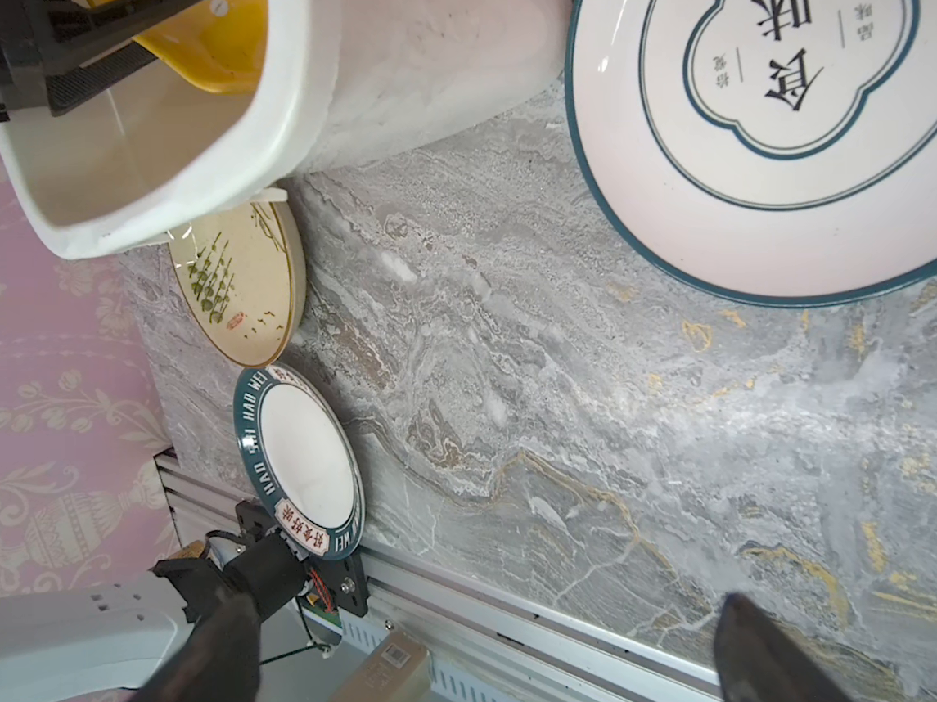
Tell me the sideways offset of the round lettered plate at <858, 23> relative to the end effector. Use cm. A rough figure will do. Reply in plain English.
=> Compared with the fingertips, the round lettered plate at <858, 23> sits off to the side by 14 cm to the right.
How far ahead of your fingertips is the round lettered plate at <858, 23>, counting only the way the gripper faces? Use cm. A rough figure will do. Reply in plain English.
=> Projected onto the approach axis, the distance from the fingertips to the round lettered plate at <858, 23> comes to 16 cm.
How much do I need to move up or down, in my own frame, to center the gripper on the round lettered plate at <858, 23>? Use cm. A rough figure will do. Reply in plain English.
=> The TCP, moving up or down in the tool frame to center on the round lettered plate at <858, 23>, needs to go 9 cm up.
